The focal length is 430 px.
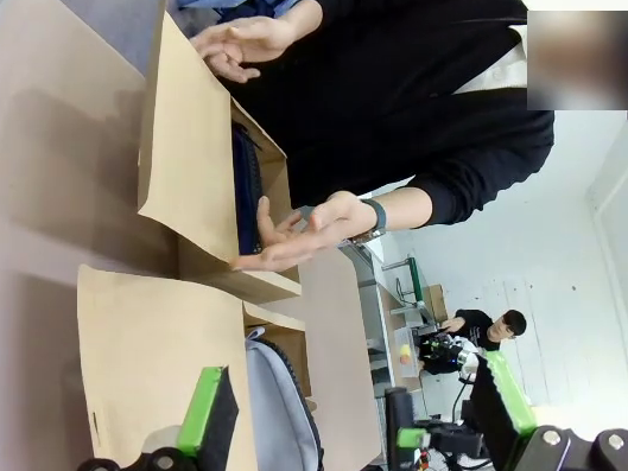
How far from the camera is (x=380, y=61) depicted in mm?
676

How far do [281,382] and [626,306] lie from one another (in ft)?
12.565

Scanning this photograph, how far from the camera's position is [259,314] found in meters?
0.495

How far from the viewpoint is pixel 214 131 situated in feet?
1.559

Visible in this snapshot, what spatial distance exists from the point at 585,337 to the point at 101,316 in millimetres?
3878

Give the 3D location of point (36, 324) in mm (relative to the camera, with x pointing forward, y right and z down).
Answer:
(291, -224, 68)

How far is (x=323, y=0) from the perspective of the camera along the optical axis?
0.590 meters

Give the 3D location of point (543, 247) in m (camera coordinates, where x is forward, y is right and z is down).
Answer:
(3.515, 2.064, 0.088)

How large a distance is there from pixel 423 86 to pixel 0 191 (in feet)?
2.077

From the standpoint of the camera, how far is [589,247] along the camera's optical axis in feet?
11.100

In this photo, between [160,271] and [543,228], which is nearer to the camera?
[160,271]

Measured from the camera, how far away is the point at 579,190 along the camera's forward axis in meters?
3.541

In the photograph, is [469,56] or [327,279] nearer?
[469,56]

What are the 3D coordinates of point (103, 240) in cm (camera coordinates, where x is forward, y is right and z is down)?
(39.0, -20.6, 0.3)

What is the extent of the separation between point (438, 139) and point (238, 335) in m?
0.487

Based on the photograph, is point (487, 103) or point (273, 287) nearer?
point (273, 287)

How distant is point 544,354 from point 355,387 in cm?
291.8

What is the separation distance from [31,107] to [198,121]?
17.7 cm

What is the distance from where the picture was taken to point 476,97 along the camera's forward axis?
675 mm

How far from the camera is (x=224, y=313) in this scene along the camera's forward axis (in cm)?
40.9

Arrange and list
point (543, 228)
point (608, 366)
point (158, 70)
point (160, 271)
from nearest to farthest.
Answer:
1. point (158, 70)
2. point (160, 271)
3. point (608, 366)
4. point (543, 228)

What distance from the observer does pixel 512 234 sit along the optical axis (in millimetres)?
3645

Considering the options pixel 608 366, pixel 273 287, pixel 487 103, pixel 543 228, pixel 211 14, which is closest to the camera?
pixel 273 287
